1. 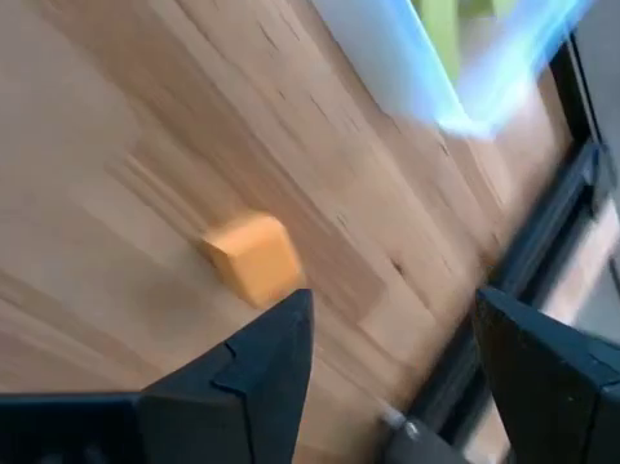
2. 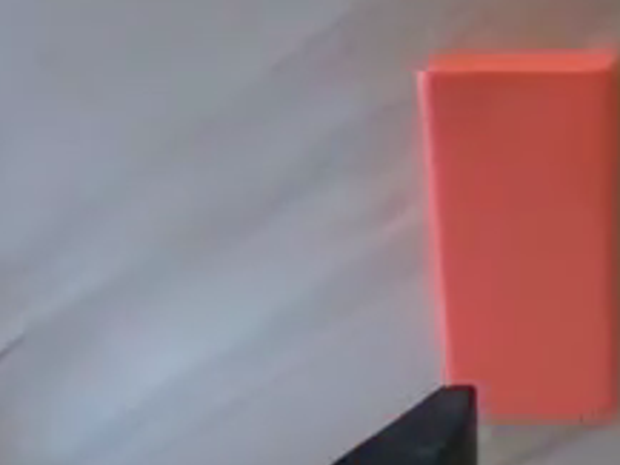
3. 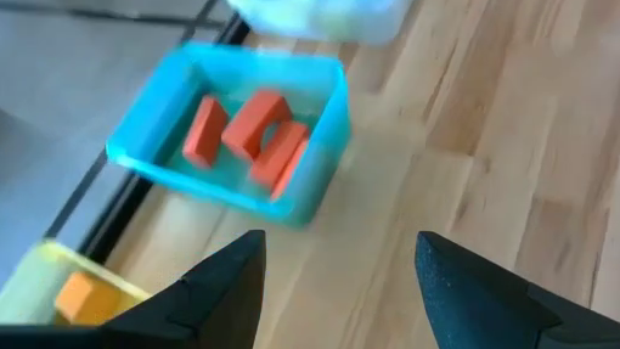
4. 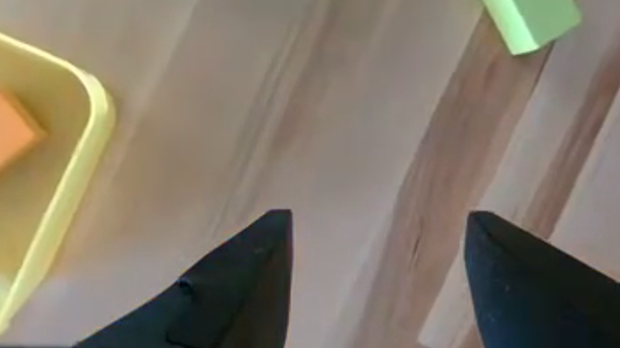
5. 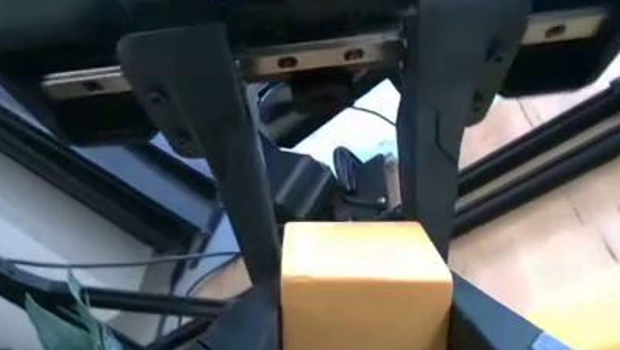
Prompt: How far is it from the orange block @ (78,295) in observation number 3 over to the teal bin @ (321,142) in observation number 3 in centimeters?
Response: 22.7

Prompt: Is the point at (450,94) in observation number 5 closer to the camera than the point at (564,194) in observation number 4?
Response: yes

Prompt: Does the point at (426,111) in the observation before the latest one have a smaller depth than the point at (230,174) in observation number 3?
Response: yes

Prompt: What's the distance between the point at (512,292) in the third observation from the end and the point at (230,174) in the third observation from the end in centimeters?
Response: 31.0

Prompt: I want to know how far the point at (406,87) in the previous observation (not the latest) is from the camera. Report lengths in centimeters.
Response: 29.3

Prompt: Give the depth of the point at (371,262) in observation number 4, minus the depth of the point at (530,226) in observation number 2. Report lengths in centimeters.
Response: 15.7

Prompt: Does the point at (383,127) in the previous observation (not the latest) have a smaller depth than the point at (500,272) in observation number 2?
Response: no

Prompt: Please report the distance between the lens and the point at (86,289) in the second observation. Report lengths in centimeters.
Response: 18.8

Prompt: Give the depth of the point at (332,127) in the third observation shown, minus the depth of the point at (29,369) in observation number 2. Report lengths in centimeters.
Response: 9.4

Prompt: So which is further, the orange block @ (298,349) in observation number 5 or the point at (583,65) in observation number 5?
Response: point at (583,65) in observation number 5

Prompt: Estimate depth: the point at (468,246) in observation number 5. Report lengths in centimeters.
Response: 51.9

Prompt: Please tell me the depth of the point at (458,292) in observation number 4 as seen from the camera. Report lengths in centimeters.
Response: 30.6

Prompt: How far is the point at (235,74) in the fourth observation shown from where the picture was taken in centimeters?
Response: 28.7

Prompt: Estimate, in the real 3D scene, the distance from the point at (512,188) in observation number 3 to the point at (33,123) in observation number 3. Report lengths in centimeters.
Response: 253.5

